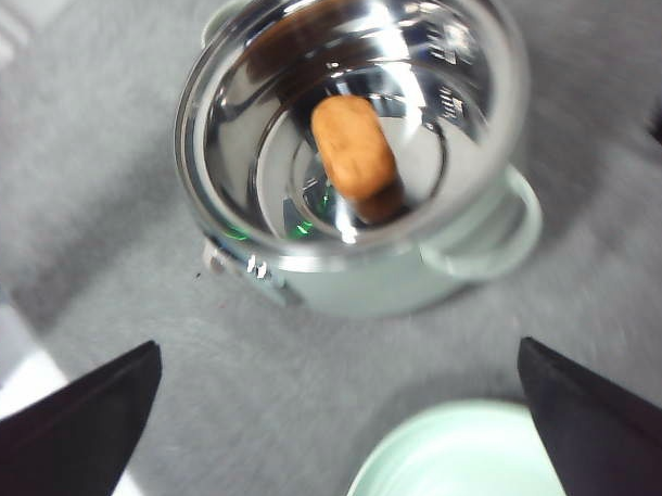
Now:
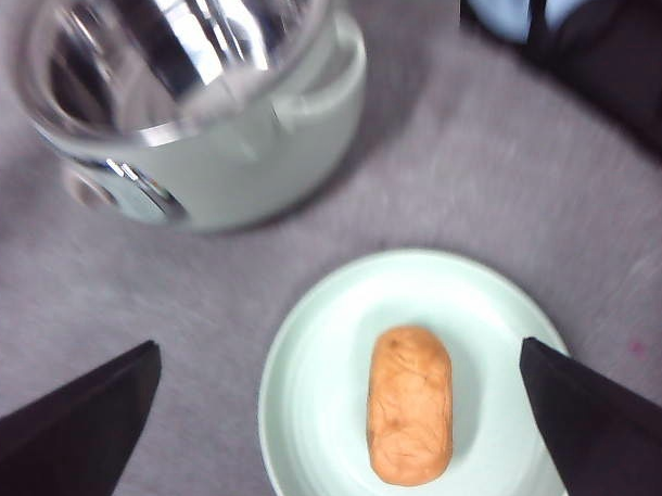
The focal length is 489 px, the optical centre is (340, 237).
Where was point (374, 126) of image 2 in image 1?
hidden
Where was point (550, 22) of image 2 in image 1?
out of view
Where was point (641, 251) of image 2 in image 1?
out of view
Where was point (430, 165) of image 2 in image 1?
[576, 298]
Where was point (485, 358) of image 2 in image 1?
out of view
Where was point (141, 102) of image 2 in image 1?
[284, 155]
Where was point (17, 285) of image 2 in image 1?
[142, 297]
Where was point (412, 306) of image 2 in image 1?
[518, 465]
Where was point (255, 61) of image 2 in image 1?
[407, 123]
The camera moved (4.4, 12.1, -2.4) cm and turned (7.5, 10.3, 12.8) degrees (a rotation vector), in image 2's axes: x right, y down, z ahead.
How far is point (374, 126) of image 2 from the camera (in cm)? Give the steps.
In image 1: hidden, so can't triangulate
Estimated depth ~ 43.4 cm
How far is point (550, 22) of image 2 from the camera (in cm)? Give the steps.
In image 1: out of view, so can't triangulate
Estimated depth ~ 40.8 cm
